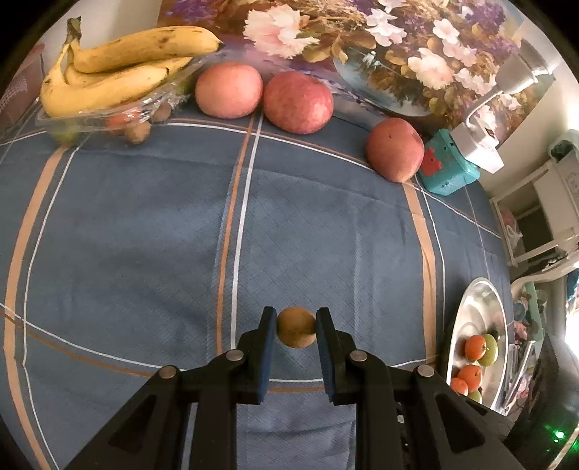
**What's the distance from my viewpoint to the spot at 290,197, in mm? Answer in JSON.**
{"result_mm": 182}

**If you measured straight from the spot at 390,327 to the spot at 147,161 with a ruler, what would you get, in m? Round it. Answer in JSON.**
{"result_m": 0.26}

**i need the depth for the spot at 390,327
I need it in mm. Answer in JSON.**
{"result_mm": 178}

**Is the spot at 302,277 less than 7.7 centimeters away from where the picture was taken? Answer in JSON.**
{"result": false}

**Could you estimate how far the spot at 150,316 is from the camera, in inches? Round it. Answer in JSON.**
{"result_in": 5}

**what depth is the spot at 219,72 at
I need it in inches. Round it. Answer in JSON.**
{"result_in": 6}

